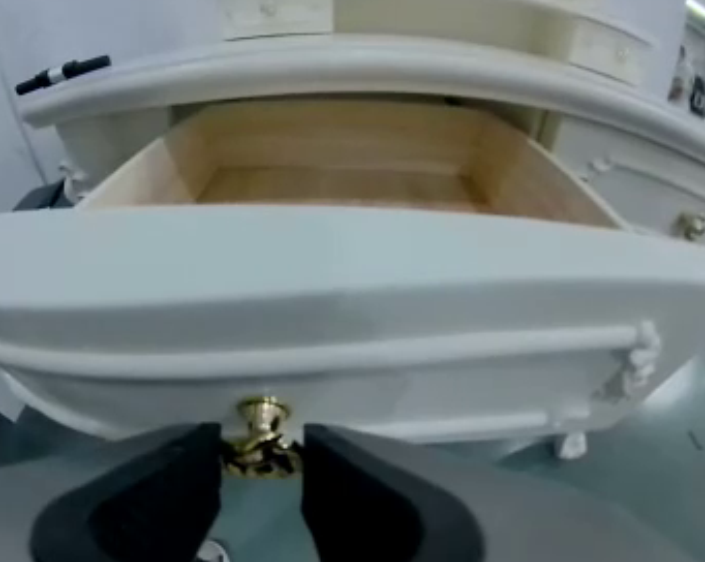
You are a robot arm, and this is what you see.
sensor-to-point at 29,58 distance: 393 mm
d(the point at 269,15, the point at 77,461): 523 mm
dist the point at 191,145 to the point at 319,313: 258 mm
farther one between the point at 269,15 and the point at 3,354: the point at 269,15
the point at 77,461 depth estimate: 51 mm
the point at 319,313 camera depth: 86 mm
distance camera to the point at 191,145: 252 mm
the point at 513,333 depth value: 101 mm
